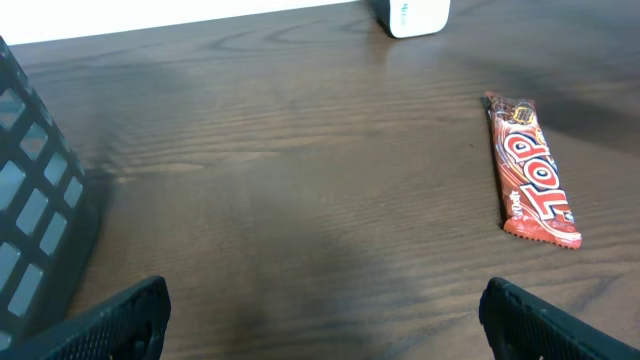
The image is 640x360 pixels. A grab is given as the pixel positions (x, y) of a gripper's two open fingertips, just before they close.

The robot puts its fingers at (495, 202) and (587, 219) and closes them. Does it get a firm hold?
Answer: No

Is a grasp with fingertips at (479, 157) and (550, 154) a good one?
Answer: Yes

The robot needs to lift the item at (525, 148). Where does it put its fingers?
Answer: [[467, 151], [564, 159]]

